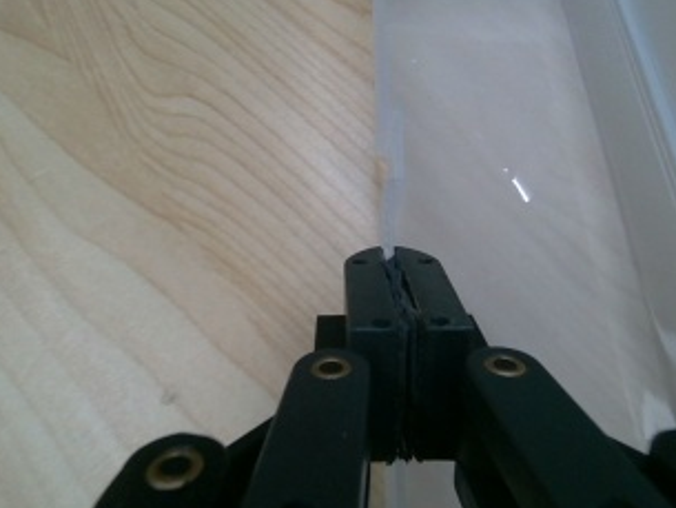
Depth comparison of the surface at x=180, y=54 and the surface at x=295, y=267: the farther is the surface at x=180, y=54.
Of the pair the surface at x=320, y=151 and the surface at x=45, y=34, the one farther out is the surface at x=45, y=34.
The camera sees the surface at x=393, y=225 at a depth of 13.3 centimetres.
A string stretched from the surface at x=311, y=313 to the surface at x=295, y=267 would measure 1.4 centimetres.
